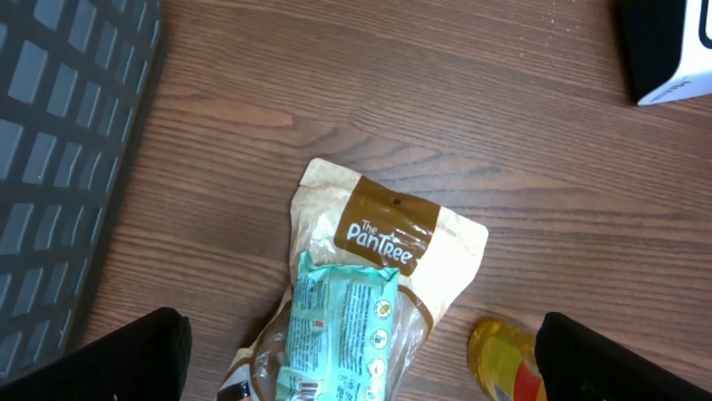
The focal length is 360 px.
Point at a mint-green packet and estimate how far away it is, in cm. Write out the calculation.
Pixel: (335, 368)
Edge pixels: (290, 325), (390, 336)
Size in the image = sqrt((390 - 290)^2 + (336 - 325)^2) = 101 px
Physical size ≈ 6.9 cm
Distance = focal length * physical size / size in the image = 360 * 6.9 / 101 = 24.6 cm
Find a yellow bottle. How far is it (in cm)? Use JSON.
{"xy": [501, 350], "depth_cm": 26.1}
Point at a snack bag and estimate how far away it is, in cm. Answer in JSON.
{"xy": [372, 232], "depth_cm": 27.0}
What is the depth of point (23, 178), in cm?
17.0
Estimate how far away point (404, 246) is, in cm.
27.0
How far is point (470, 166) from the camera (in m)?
0.317
